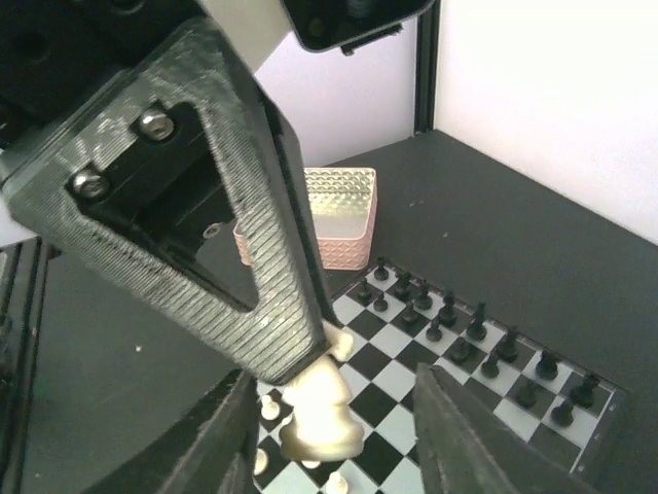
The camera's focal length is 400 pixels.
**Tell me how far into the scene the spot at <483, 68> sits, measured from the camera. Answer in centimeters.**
~66.0 centimeters

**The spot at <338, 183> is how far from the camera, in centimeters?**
~62.6 centimeters

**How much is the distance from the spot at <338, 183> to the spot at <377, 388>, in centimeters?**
~35.0 centimeters

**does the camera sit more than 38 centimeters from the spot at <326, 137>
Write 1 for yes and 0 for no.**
1

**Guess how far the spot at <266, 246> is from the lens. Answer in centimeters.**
~8.5 centimeters

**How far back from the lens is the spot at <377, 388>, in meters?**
~0.359 meters

